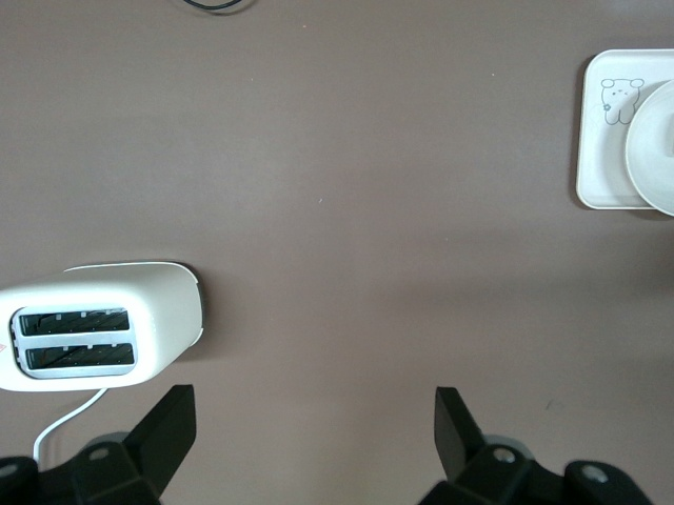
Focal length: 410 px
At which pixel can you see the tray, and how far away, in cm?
[606, 137], 58.7 cm

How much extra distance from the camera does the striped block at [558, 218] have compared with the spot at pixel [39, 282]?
Not in view.

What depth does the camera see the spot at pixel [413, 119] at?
58.9 cm.

